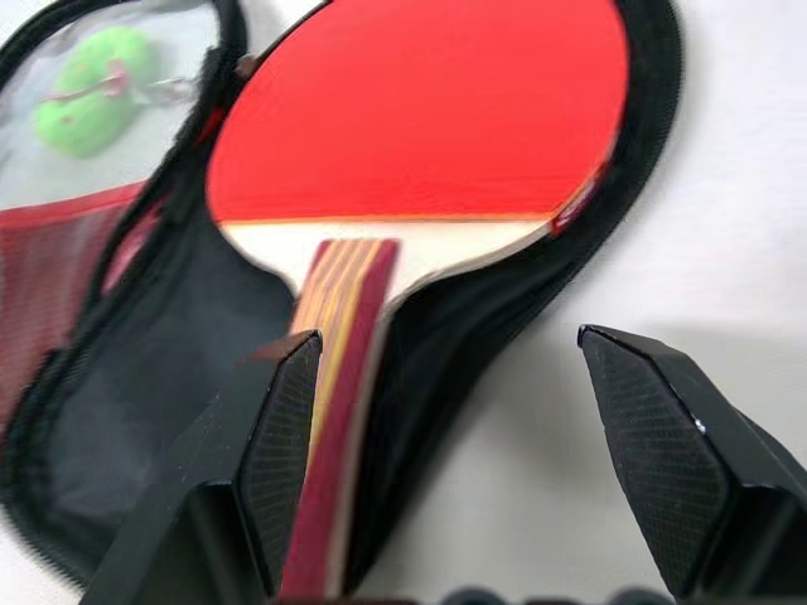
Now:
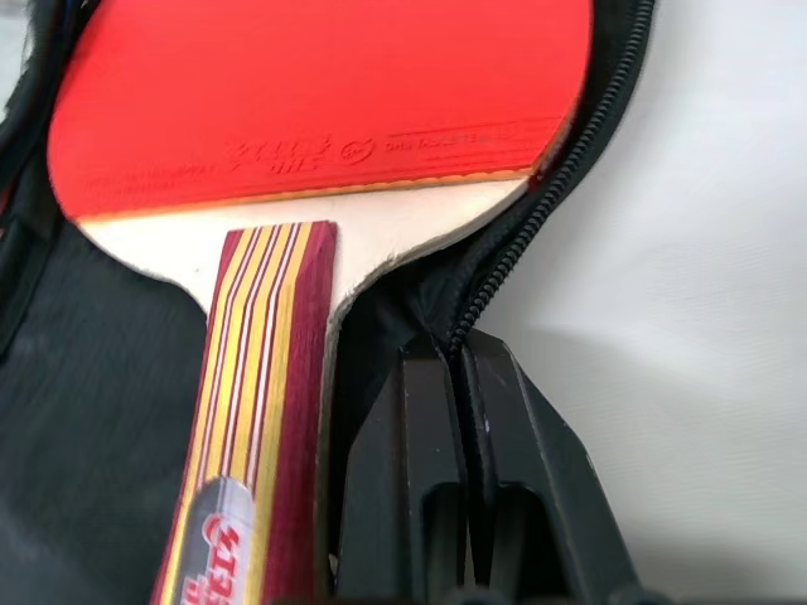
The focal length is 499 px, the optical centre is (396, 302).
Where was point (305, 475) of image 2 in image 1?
on the gripper
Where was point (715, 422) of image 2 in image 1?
out of view
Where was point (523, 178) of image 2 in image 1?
moved
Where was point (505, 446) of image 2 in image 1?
on the gripper
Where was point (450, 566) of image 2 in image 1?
on the gripper
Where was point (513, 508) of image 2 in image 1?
on the gripper
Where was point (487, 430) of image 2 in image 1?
on the gripper
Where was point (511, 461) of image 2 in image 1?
on the gripper
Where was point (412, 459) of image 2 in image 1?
on the gripper
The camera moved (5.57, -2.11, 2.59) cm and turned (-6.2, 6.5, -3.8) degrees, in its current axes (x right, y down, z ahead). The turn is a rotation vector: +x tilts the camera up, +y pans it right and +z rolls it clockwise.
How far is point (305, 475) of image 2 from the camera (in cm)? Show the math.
Same point in image 1: it moves with the camera, so can't triangulate
Depth ≈ 7.7 cm
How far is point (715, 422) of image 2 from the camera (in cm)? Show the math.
Same point in image 1: out of view, so can't triangulate
Depth ≈ 9.8 cm
